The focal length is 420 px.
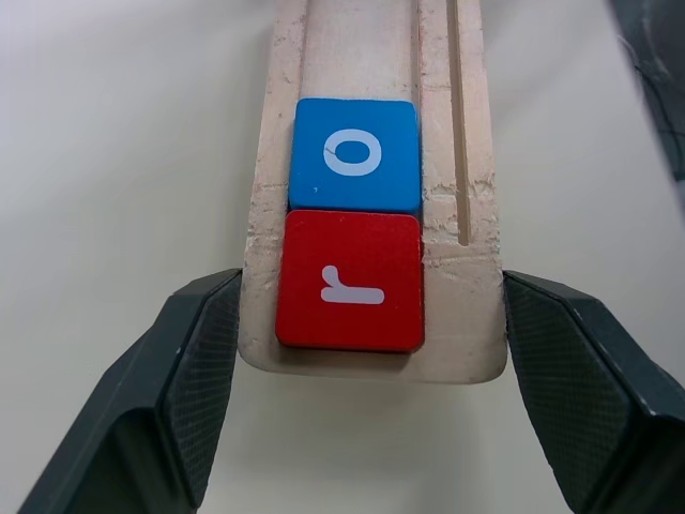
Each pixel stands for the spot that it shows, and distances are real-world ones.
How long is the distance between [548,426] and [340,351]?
0.044 m

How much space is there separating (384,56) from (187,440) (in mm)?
107

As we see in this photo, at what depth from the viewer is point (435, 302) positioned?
0.096 metres

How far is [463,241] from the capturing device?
0.100m

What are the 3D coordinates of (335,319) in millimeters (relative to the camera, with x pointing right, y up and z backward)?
(-1, -13, -89)

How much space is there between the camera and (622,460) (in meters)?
0.062

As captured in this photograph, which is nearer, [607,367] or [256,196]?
[607,367]

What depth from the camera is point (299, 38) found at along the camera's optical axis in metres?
0.121

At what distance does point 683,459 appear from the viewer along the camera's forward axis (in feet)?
0.187

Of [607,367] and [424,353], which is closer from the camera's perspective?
[607,367]

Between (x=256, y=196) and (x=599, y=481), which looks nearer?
(x=599, y=481)

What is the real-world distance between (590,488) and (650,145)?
143mm

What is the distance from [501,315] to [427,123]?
0.053m

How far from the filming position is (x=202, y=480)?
0.240 ft

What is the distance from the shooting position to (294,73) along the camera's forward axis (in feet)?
0.381

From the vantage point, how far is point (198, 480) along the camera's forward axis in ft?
0.232

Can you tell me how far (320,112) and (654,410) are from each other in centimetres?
9.1

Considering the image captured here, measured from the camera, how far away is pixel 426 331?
0.094 m

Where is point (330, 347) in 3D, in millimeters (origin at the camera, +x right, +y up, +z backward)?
(-2, -18, -88)

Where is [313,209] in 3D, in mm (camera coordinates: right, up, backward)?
(-7, 12, -98)

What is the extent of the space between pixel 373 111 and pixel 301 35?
1.39 inches
